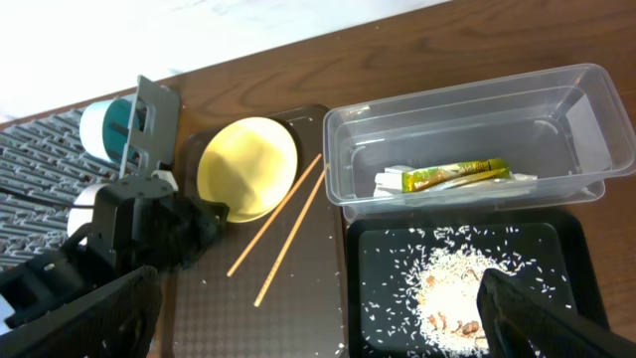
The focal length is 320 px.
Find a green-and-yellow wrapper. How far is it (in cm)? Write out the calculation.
Pixel: (424, 178)
Edges: (403, 183), (505, 162)
Apparent size = sqrt((505 - 403)**2 + (183 - 162)**2) = 104 px
Physical size ~ 12.9 cm
Depth = focal length * physical size / apparent size = 320 * 12.9 / 104 = 39.7 cm
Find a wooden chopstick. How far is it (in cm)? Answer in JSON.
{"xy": [301, 179], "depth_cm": 52.1}
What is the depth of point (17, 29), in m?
0.563
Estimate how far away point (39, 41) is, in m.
0.588
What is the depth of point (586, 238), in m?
0.382
